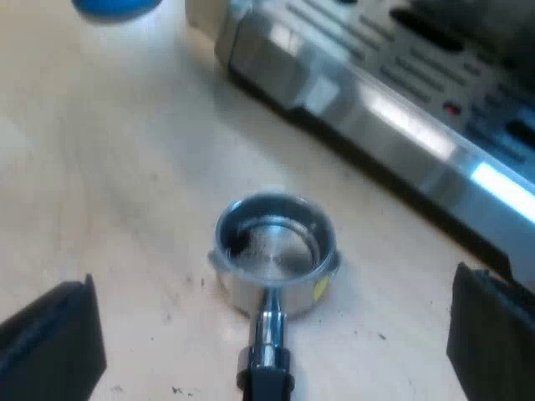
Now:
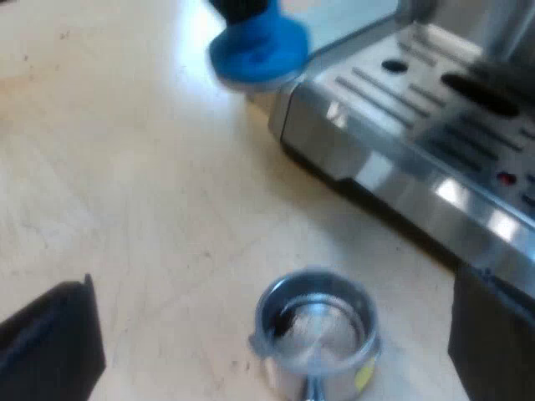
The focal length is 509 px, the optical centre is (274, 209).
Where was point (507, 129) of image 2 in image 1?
[453, 64]
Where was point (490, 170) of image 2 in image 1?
[438, 101]
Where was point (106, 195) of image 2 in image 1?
[39, 114]
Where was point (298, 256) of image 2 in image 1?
[249, 182]
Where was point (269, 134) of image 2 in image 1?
[216, 60]
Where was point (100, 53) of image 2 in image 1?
out of view
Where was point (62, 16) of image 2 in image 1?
out of view
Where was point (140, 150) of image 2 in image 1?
[75, 70]
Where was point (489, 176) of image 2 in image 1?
[437, 107]
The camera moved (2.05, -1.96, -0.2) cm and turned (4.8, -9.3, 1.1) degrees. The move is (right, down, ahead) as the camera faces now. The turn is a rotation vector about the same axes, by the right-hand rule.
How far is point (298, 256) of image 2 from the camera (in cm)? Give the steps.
In image 1: (249, 182)
Lens distortion: small
Corrected for the turn = (249, 182) rotated by (-4.8, 9.3, -1.1) degrees = (332, 224)
Disparity in x = 332 - 298 = 34 px
Pixels from centre = 332 - 274 = 58 px
Depth = (focal length · move right - pixels from centre · move ahead) / disparity = (509 · 2.05 - 58 · (-0.2)) / 34 = (1043.45 - (-11.6)) / 34 = 1055.05 / 34 = 31.0 cm
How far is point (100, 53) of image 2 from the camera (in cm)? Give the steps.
In image 1: out of view, so can't triangulate
Estimated depth ≈ 47.8 cm
